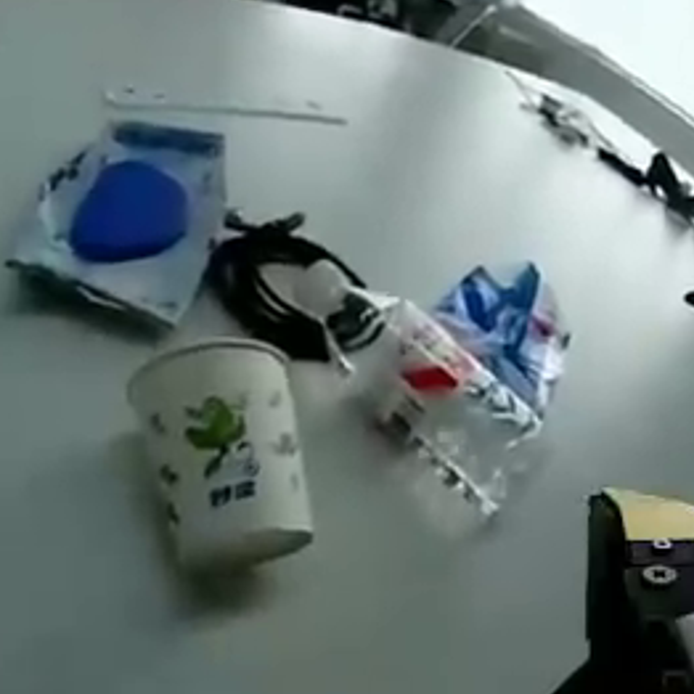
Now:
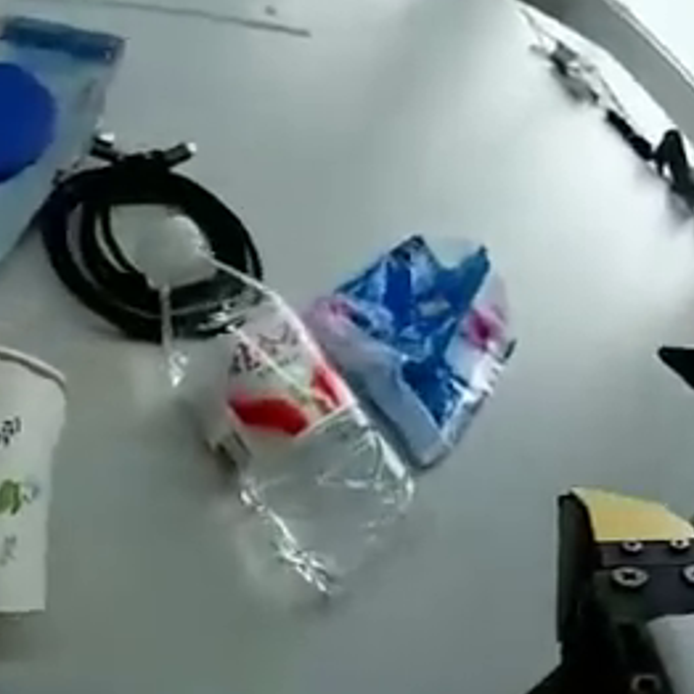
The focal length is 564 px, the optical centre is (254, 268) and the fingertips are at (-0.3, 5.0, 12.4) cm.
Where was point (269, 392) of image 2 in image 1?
[428, 362]
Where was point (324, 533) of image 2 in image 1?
[484, 465]
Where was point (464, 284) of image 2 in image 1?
[524, 294]
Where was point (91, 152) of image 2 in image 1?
[226, 225]
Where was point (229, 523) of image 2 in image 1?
[405, 479]
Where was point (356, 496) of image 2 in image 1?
[501, 432]
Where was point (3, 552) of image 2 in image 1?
[292, 485]
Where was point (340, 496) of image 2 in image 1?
[490, 434]
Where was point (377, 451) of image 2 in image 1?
[509, 398]
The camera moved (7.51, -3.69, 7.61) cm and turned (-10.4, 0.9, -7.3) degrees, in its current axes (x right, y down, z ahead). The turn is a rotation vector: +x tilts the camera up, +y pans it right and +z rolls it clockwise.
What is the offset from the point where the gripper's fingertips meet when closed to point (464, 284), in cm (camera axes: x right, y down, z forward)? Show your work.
In image 1: (524, 294)
Lens distortion: too large to triangulate
Depth ≈ 32.8 cm
Right of the camera ≈ 12.9 cm
Down from the camera ≈ 1.0 cm
From the fingertips = (right, down, depth) - fingertips = (12.9, 1.0, 32.8) - (-0.3, 5.0, 12.4) = (13.2, -4.0, 20.4) cm
Between the fingers? no
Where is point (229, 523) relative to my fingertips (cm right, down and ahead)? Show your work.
In image 1: (405, 479)
Lens distortion: too large to triangulate
Depth ≈ 22.0 cm
Right of the camera ≈ -1.1 cm
Down from the camera ≈ 10.7 cm
From the fingertips = (right, down, depth) - fingertips = (-1.1, 10.7, 22.0) - (-0.3, 5.0, 12.4) = (-0.8, 5.7, 9.6) cm
Between the fingers? no
